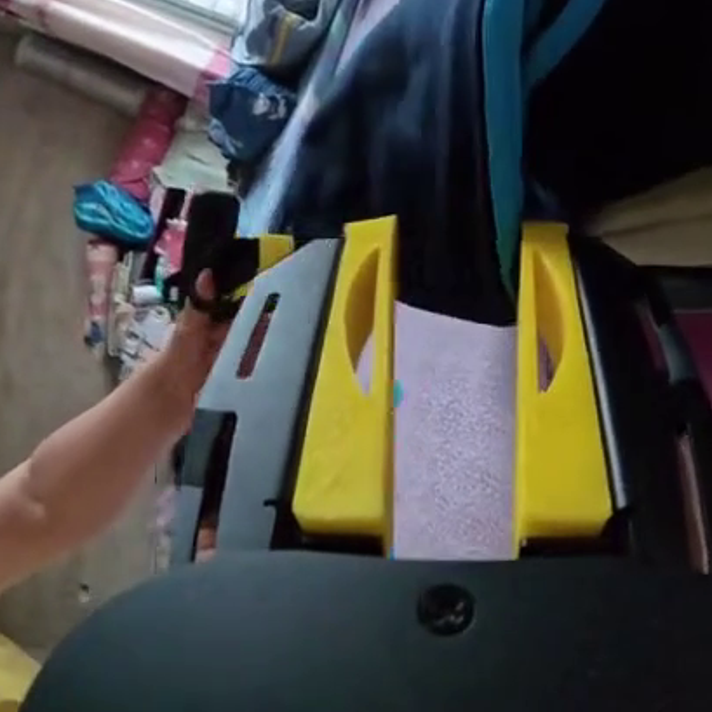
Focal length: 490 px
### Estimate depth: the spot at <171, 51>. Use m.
~2.556 m

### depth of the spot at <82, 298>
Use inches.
~156.1 in

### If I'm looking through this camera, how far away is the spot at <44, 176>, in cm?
~352.0 cm

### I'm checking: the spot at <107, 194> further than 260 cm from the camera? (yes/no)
yes

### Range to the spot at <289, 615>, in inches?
~2.2 in

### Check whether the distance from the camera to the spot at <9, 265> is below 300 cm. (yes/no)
no

